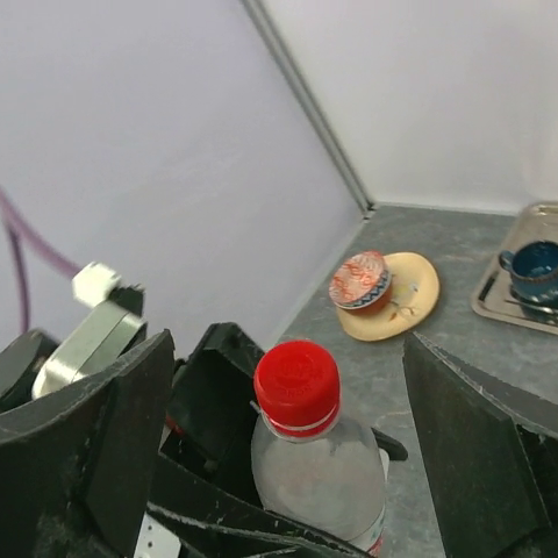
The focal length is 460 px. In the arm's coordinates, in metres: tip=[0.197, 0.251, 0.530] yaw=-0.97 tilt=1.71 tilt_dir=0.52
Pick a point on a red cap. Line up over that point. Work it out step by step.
Red cap: at (298, 380)
Where the gripper would land: (323, 383)
Offset right in the picture ≈ -0.008 m
Offset up in the picture ≈ 0.002 m
Picture right, in the arm's axes = (cos(yaw), sin(yaw)) = (cos(-0.97), sin(-0.97)) = (0.565, -0.825)
Picture up, in the arm's axes = (-sin(yaw), cos(yaw)) = (0.825, 0.565)
Move = offset right · picture right + offset up · picture up = -0.008 · (0.565, -0.825) + 0.002 · (0.825, 0.565) = (-0.003, 0.008) m
Goal = tip + move = (0.197, 0.251) + (-0.003, 0.008) = (0.194, 0.259) m
Distance to move = √((-0.003)² + 0.008²) = 0.009 m
Lined up already (within 0.02 m)? 0.009 < 0.02, so yes
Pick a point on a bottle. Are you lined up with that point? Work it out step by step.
Bottle: at (317, 471)
Where the gripper would land: (323, 383)
Offset right in the picture ≈ -0.032 m
Offset up in the picture ≈ 0.000 m
Picture right, in the arm's axes = (cos(yaw), sin(yaw)) = (cos(-0.97), sin(-0.97)) = (0.565, -0.825)
Picture up, in the arm's axes = (-sin(yaw), cos(yaw)) = (0.825, 0.565)
Move = offset right · picture right + offset up · picture up = -0.032 · (0.565, -0.825) + 0.000 · (0.825, 0.565) = (-0.018, 0.026) m
Goal = tip + move = (0.197, 0.251) + (-0.018, 0.026) = (0.179, 0.277) m
Distance to move = √((-0.018)² + 0.026²) = 0.032 m
Lined up (within 0.02 m)? 0.032 ≥ 0.02, so no
